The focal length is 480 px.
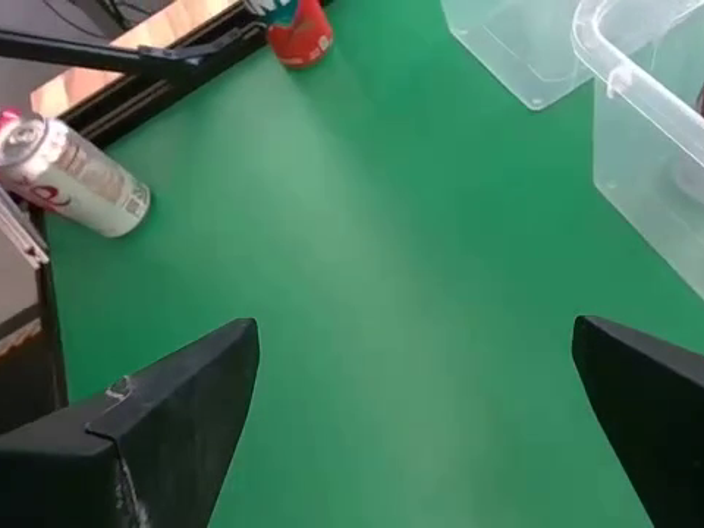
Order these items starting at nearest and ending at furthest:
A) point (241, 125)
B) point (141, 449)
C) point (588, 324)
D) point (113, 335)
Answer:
point (141, 449), point (588, 324), point (113, 335), point (241, 125)

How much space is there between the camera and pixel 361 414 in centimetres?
33.9

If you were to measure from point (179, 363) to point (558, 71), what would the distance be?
0.422 metres

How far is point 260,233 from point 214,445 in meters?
0.360

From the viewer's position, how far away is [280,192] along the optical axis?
0.450 m

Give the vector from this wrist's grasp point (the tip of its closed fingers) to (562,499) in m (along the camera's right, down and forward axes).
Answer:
(0.108, 0.123, 0.168)

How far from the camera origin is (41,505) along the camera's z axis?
1.94 inches

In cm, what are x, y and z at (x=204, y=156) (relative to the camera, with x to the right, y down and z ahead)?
(-15.2, -11.2, 50.5)

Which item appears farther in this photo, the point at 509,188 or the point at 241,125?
the point at 241,125

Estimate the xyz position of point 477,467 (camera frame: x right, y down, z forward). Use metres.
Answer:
(0.080, 0.130, 0.300)

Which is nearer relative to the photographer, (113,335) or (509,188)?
(509,188)

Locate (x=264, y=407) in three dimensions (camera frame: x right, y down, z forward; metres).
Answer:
(-0.066, 0.108, 0.367)

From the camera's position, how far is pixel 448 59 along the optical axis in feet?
1.470

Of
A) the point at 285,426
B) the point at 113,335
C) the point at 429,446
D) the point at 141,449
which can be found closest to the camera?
the point at 141,449

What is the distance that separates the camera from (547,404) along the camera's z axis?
0.300 meters

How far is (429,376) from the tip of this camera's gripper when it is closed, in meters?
0.236

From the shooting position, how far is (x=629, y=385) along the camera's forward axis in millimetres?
89

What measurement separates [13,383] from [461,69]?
20.09 inches

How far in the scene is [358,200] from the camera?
0.416m

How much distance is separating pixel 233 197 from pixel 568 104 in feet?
1.022

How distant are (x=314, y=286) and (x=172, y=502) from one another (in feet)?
1.060

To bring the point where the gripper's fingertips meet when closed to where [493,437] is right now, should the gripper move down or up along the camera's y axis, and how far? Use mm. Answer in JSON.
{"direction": "down", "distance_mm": 94}

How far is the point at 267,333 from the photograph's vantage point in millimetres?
393

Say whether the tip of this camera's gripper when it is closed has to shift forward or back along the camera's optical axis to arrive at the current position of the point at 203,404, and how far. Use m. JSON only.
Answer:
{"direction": "back", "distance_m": 0.027}

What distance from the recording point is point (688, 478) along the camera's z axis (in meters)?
0.075

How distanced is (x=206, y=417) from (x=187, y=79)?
542 mm

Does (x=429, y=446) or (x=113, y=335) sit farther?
(x=113, y=335)
